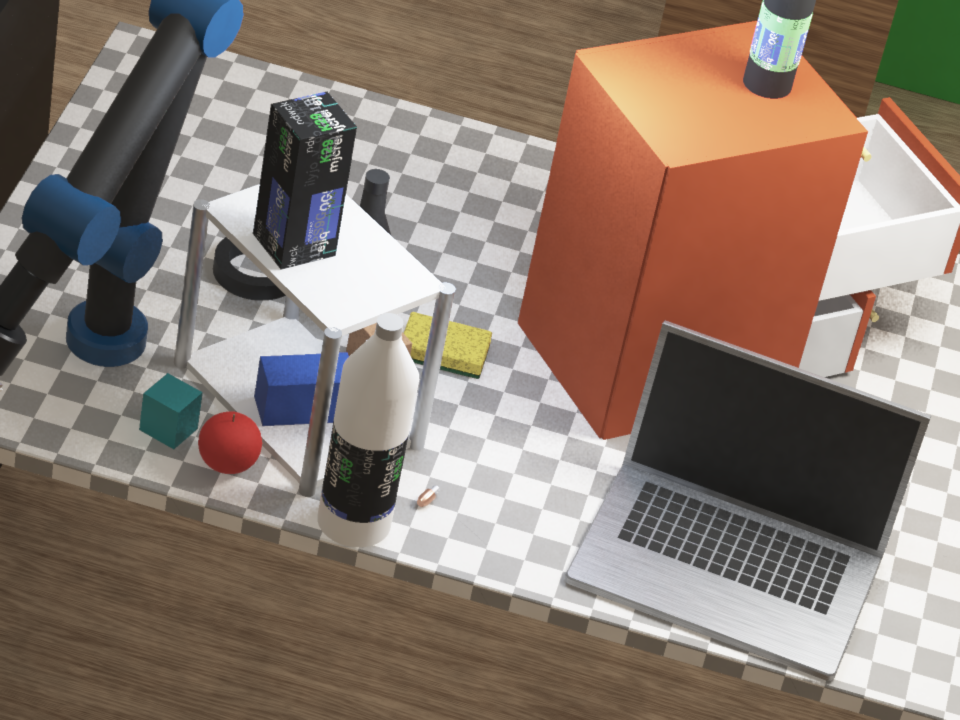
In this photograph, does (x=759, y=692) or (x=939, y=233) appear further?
(x=759, y=692)

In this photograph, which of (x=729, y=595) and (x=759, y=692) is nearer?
(x=729, y=595)

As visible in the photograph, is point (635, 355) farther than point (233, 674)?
No

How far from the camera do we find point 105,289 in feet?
12.531

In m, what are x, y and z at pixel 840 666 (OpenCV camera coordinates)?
(0.419, 0.356, 3.684)

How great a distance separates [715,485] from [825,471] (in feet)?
0.461

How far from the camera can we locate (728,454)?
150.41 inches

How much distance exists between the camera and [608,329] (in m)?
3.845

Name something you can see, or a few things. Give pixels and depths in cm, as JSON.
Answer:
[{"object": "laptop", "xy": [751, 501], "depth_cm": 383.9}, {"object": "sponge", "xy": [458, 347], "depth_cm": 396.9}]

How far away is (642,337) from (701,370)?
0.089m

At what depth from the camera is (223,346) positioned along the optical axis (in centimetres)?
392.3

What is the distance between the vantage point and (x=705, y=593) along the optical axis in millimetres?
3723

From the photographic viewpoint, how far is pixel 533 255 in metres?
3.987

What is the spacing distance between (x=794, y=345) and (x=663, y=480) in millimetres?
260

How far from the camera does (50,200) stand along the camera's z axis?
3.545m

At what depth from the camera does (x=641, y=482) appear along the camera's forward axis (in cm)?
385.3

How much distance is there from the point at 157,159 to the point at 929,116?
8.494ft

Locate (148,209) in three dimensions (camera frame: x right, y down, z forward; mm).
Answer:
(-395, -179, 3774)
